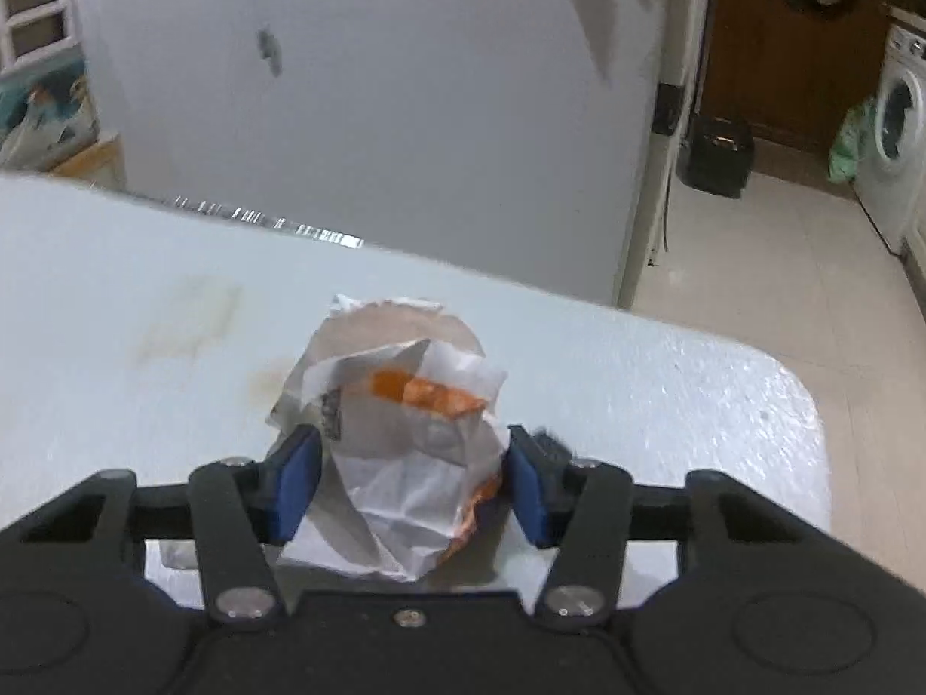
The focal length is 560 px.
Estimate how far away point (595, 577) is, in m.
0.062
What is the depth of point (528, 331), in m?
0.216
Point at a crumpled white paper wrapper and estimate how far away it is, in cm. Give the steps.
Pixel: (404, 441)
Edges: (389, 300), (389, 576)
Size in the image = 576 - 300 = 276 px
Real size: about 6.5 cm
Depth = focal length * real size / size in the image = 560 * 6.5 / 276 = 13.2 cm
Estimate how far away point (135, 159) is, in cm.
113.2
